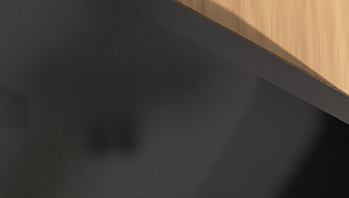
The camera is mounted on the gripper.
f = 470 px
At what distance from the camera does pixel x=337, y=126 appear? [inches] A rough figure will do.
Roughly 6 in from the viewpoint.
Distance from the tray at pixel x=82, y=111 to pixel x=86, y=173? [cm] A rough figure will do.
Straight line: 2 cm.
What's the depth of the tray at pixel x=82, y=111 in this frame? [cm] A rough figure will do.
The camera is 14 cm from the tray at pixel x=82, y=111.
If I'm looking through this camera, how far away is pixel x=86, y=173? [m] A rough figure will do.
Its depth is about 0.15 m.
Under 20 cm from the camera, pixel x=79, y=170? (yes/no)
yes
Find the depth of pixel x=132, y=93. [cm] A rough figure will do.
About 14 cm.
